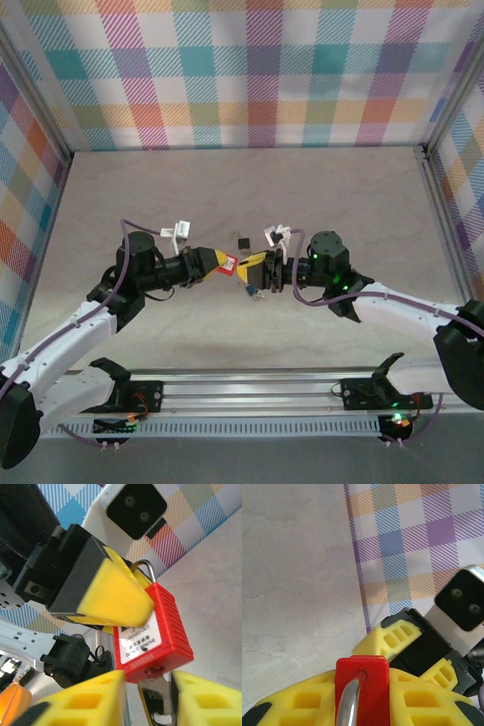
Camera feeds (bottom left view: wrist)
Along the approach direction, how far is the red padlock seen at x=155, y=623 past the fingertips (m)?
0.018 m
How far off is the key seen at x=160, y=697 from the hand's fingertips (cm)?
1.0 cm
